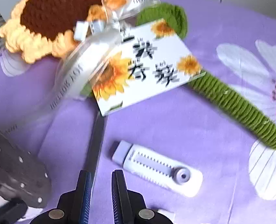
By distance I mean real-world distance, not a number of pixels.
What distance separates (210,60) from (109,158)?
172 mm

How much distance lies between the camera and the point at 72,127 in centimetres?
19.9

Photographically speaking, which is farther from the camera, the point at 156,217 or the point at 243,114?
the point at 243,114

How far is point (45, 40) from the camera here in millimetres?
230

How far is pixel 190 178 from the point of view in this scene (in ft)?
0.497

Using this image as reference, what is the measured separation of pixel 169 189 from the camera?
0.524ft

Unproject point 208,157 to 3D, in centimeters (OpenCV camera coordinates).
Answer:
(6.8, 4.1, 17.8)

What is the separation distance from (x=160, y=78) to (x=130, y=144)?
0.069 metres

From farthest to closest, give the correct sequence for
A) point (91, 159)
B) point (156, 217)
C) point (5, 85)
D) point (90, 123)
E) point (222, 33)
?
point (222, 33) → point (5, 85) → point (90, 123) → point (91, 159) → point (156, 217)

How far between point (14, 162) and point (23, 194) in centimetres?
2.6

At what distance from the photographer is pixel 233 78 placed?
8.77 inches

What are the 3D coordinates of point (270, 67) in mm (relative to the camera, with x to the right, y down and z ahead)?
(190, -64, 233)

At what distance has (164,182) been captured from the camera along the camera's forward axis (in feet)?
0.512

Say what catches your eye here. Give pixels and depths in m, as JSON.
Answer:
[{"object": "white correction-tape dispenser", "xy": [158, 168], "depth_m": 0.162}, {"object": "sunflower card", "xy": [146, 68], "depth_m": 0.197}, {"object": "green stem", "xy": [238, 104], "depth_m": 0.181}, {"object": "crocheted sunflower", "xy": [62, 10], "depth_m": 0.218}]

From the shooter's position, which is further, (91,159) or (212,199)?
(91,159)

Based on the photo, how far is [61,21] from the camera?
22.2cm

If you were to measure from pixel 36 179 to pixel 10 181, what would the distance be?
0.034m

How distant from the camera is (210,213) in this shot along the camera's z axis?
0.152 metres
